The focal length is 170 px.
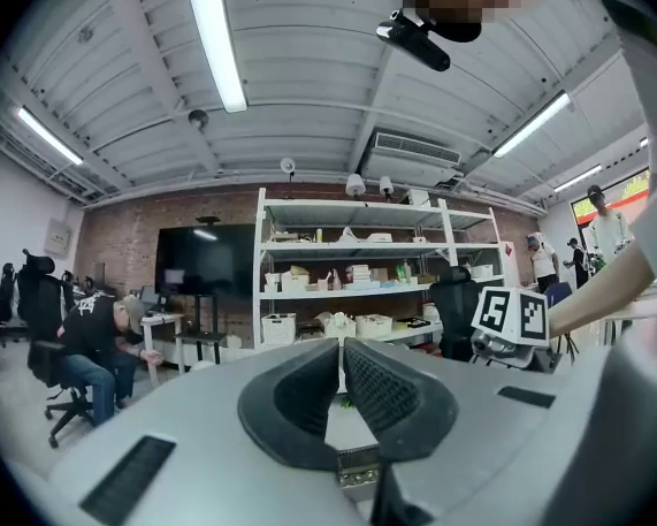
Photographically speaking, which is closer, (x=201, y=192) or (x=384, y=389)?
(x=384, y=389)

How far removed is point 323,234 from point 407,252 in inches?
40.44

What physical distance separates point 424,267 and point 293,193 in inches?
79.66

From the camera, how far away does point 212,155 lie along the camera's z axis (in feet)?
6.21

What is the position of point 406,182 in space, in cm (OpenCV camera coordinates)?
(115.8, -120.7, 227.9)

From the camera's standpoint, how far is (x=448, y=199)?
8.141ft

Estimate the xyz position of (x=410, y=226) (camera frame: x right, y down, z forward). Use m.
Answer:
(1.125, -0.508, 2.202)

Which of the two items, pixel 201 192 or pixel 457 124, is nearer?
pixel 457 124

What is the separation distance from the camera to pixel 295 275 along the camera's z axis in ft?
4.88

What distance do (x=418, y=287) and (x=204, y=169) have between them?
329.8cm

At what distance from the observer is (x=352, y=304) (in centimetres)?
200.1

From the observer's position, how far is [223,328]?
1879 millimetres

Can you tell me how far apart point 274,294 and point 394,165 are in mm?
2037

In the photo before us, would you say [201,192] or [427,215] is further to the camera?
[201,192]

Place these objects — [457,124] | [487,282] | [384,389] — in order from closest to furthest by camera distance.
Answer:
[384,389] → [457,124] → [487,282]

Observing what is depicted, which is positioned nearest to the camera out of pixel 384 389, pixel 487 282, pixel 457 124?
pixel 384 389

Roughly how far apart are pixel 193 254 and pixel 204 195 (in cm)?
112.5

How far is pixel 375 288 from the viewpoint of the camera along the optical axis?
4.800 ft

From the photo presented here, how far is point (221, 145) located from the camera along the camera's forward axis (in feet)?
5.99

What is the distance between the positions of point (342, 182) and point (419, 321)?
6.682 ft

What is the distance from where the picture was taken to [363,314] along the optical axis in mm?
1992

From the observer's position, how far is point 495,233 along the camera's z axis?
1.74 metres

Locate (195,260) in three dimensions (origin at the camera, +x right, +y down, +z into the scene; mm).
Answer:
(-1342, -13, 1527)
